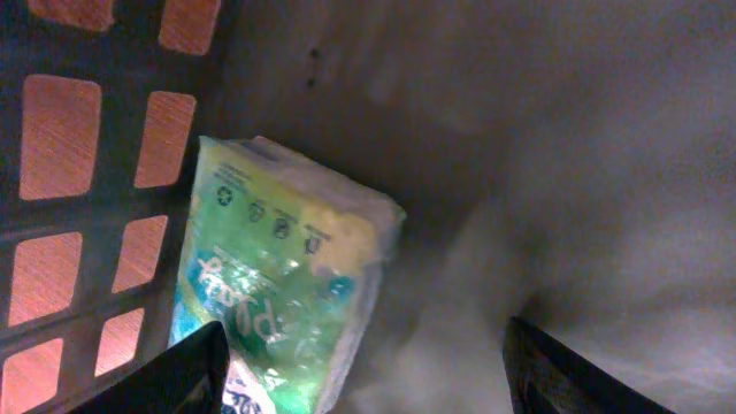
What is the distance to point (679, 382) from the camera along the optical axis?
86 mm

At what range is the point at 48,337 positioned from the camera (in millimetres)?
98

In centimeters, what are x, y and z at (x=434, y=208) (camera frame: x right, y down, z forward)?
(1.7, 0.0, 9.9)

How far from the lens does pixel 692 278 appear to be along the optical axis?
0.08 metres

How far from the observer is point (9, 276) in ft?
0.27

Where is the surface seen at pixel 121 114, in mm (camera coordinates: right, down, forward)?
(-55, -21, 82)

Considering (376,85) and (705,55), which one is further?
(376,85)

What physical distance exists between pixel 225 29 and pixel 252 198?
0.04m

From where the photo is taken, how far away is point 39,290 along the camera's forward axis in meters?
0.09

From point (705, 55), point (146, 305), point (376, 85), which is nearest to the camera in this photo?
point (705, 55)

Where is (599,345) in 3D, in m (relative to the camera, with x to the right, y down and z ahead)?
(0.056, 0.034, 0.091)

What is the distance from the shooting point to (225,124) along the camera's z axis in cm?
10.7

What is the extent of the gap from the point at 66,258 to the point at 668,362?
145 millimetres

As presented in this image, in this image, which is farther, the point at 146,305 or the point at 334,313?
the point at 146,305

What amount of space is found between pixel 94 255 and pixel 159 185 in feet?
0.08

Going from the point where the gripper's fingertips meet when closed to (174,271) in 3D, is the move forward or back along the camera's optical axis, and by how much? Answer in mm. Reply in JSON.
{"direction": "forward", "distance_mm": 28}

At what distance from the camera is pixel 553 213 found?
0.09 meters

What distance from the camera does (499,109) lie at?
0.09 metres

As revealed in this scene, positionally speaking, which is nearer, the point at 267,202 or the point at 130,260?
the point at 267,202

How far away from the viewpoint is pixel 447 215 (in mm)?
98

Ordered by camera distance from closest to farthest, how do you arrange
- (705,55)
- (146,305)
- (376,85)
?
(705,55) < (376,85) < (146,305)

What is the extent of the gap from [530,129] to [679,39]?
0.03 metres

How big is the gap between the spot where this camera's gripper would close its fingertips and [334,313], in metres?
0.02

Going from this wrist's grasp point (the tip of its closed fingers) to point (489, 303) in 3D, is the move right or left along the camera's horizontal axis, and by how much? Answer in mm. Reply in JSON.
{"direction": "right", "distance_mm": 33}

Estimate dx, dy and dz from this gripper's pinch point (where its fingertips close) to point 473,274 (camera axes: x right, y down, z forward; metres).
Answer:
(0.028, -0.016, 0.004)

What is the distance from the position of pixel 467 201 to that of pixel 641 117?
1.61 inches

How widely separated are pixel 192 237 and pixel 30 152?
0.119ft
